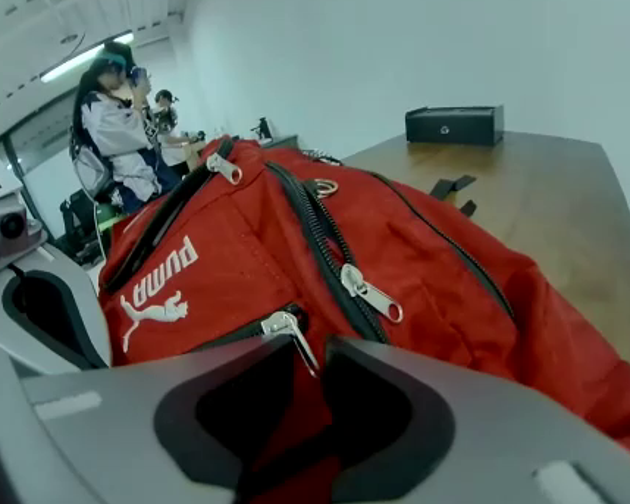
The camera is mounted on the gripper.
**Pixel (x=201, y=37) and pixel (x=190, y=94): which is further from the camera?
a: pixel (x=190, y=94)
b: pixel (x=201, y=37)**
a

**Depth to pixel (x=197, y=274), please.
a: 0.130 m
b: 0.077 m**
a

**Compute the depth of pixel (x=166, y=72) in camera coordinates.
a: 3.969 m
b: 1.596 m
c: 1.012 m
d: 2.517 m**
d

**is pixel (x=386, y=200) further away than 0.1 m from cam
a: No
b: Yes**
b

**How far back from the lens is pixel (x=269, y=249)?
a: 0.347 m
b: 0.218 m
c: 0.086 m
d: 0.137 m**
d

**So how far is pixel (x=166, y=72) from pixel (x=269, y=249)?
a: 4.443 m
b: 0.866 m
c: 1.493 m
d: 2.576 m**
a

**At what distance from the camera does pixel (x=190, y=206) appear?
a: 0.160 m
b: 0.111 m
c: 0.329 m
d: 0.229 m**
a

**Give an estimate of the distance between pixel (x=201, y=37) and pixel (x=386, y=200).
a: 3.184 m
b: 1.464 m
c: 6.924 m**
a

